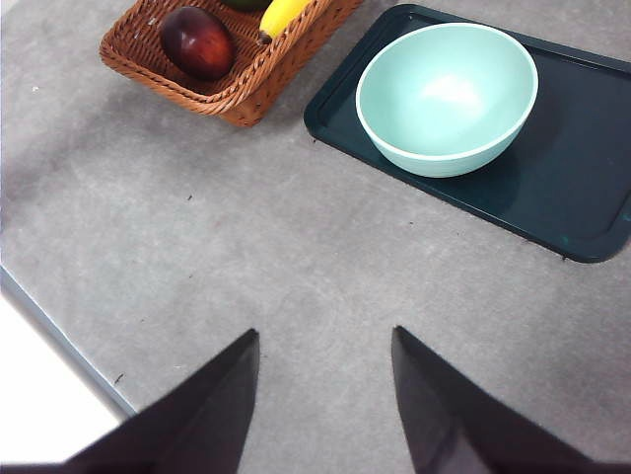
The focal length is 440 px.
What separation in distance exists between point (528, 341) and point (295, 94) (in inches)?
11.38

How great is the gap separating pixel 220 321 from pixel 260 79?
19.3 cm

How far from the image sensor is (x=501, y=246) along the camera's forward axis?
307 millimetres

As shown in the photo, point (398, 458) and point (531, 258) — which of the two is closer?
point (398, 458)

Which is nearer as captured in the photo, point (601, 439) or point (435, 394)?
point (435, 394)

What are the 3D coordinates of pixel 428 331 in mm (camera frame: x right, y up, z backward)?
(70, -63, -295)

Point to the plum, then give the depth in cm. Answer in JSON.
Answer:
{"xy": [197, 41], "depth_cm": 39.9}

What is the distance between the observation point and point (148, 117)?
459 mm

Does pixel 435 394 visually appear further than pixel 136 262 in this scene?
No

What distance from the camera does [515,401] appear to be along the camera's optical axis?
265 millimetres

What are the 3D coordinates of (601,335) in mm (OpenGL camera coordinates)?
(167, -60, -268)

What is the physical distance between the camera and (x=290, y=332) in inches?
12.54

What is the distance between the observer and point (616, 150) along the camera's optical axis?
312mm

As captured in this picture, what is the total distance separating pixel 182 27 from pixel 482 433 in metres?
0.420

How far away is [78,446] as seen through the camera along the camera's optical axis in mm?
323

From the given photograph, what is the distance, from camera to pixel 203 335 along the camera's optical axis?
0.335 metres

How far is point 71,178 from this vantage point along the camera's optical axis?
1.470ft

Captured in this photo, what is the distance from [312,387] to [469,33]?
0.277 m
